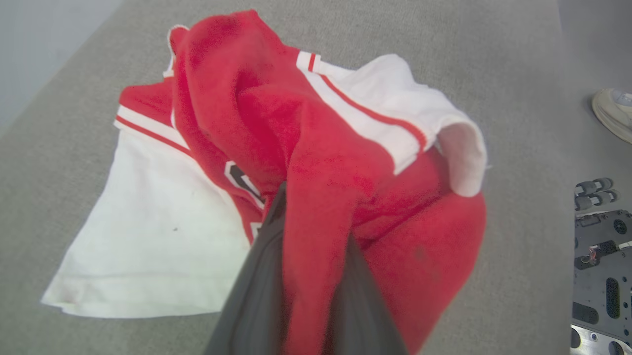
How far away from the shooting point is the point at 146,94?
177mm

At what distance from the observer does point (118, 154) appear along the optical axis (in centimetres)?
17.3

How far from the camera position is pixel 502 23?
25.9 centimetres

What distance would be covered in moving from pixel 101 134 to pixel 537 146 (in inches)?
14.36

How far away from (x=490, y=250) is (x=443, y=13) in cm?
24.6

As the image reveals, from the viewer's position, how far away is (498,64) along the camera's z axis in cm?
23.5

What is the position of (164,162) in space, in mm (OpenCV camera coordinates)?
(-105, -6, 167)

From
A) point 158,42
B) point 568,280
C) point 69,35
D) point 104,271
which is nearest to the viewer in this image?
point 104,271

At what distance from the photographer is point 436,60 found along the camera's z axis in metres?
0.23

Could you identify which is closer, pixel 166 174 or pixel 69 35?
pixel 166 174

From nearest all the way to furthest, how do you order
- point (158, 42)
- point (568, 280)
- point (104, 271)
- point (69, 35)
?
point (104, 271)
point (568, 280)
point (158, 42)
point (69, 35)

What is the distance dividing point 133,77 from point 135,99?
0.144 feet

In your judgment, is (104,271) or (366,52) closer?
(104,271)

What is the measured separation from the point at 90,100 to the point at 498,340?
0.36 m

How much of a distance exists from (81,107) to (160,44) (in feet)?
0.29

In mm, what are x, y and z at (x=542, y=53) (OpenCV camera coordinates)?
(252, -130, 250)

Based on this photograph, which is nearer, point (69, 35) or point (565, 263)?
point (565, 263)

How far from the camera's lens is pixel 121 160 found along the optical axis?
0.560 ft

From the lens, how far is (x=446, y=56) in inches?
8.96

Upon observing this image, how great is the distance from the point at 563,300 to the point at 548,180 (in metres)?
0.09

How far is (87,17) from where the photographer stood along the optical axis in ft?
1.14

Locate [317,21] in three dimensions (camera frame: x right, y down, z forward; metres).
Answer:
(0.004, -0.147, 0.234)

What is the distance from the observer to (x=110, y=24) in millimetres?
239
